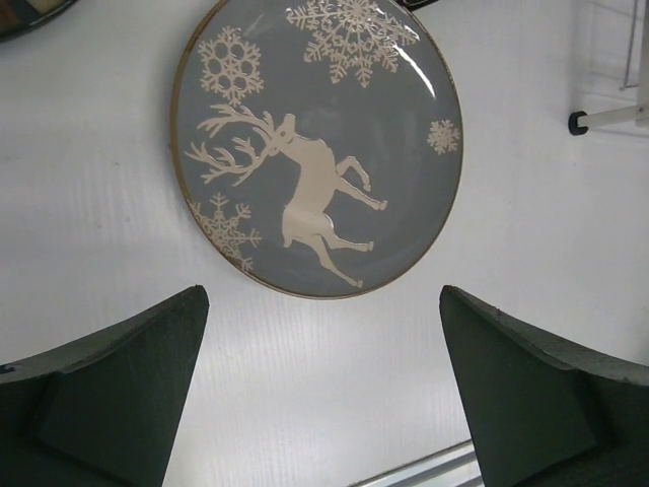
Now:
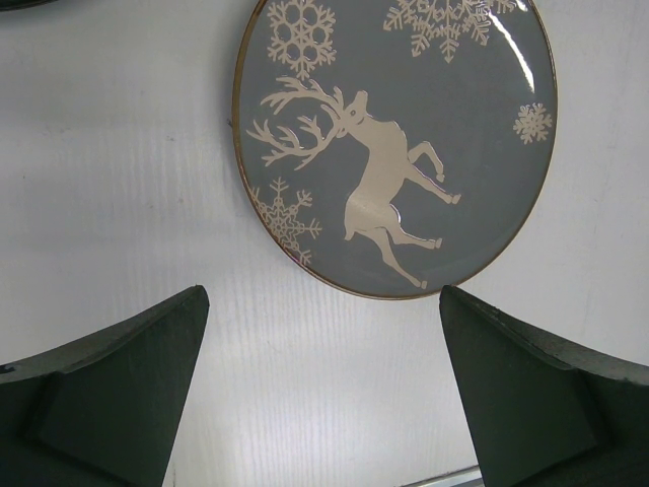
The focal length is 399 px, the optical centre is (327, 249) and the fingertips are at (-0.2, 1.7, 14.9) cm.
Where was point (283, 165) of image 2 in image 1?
[221, 182]
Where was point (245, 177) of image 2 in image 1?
[186, 193]
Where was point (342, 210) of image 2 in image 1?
[280, 220]
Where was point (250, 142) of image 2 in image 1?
[190, 162]
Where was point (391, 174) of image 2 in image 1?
[322, 186]
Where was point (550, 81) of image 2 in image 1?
[453, 100]
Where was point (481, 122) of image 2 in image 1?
[398, 137]
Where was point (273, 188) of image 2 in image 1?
[213, 202]
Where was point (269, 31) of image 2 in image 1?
[200, 66]
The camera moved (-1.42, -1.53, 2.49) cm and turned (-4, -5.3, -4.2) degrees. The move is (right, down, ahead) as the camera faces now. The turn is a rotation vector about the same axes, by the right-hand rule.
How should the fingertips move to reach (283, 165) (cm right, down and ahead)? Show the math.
Match in image 1: (221, 182)
Lens distortion: small
Without the rotation = (221, 182) rotated by (4, 5.3, 4.2) degrees = (265, 148)
Shift in x = 265 - 283 = -18 px
Pixels from centre = 265 - 327 = -62 px
Depth = (focal length * move right - pixels from centre * move ahead) / shift = (399 * (-1.42) - (-62) * 2.49) / (-18) = (-566.58 - (-154.38)) / (-18) = -412.2 / (-18) = 22.9 cm
Right of the camera = (x - centre x) * depth / focal length = (283 - 327) * 22.9 / 399 = -2.5 cm
Down from the camera = (y - centre y) * depth / focal length = (165 - 249) * 22.9 / 399 = -4.8 cm
Offset = (right, down, depth) - fingertips = (-2.5, -4.8, 22.9) - (-0.2, 1.7, 14.9) = (-2.3, -6.5, 8.0) cm
Would the fingertips close on that exact spot? no
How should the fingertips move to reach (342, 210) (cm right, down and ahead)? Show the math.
Match in image 1: (280, 220)
Lens distortion: small
Without the rotation = (280, 220) rotated by (4, 5.3, 4.2) degrees = (320, 190)
Shift in x = 320 - 342 = -22 px
Pixels from centre = 320 - 327 = -7 px
Depth = (focal length * move right - pixels from centre * move ahead) / shift = (399 * (-1.42) - (-7) * 2.49) / (-22) = (-566.58 - (-17.43)) / (-22) = -549.15 / (-22) = 25.0 cm
Right of the camera = (x - centre x) * depth / focal length = (342 - 327) * 25.0 / 399 = 0.9 cm
Down from the camera = (y - centre y) * depth / focal length = (210 - 249) * 25.0 / 399 = -2.4 cm
Offset = (right, down, depth) - fingertips = (0.9, -2.4, 25.0) - (-0.2, 1.7, 14.9) = (1.1, -4.1, 10.1) cm
Would the fingertips close on that exact spot? no
